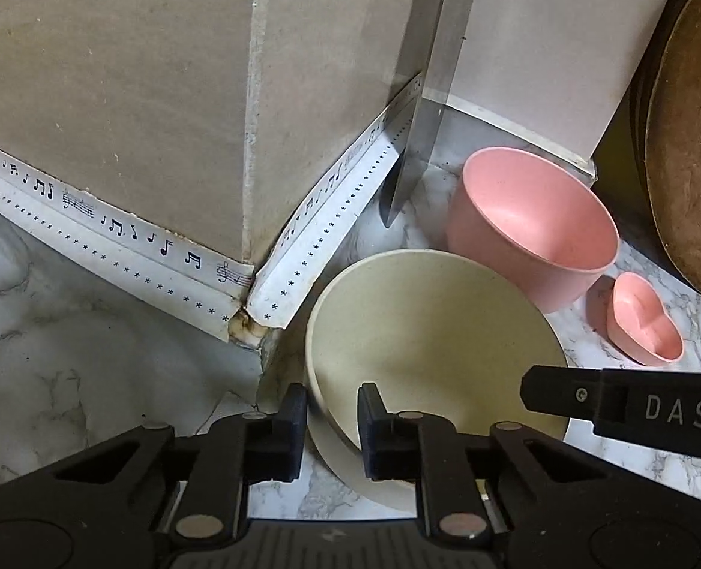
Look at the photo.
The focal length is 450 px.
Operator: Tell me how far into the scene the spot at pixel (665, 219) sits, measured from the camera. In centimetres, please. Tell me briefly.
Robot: Roughly 29.5 cm.
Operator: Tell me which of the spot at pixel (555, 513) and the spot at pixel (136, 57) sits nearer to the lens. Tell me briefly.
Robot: The spot at pixel (555, 513), I think.
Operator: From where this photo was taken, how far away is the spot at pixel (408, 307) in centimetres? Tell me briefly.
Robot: Roughly 20.8 cm.
